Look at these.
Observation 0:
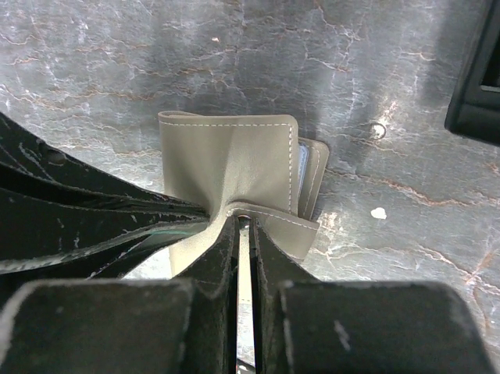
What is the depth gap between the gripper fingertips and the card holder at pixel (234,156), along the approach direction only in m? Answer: 0.022 m.
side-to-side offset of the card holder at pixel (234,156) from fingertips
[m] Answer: Left: 0.004 m.
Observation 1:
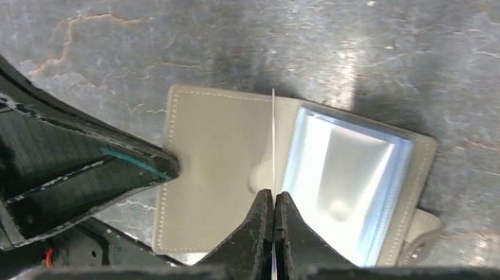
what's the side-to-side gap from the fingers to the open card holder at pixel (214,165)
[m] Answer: Left: 0.035 m.
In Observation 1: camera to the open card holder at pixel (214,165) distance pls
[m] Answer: 0.218 m.
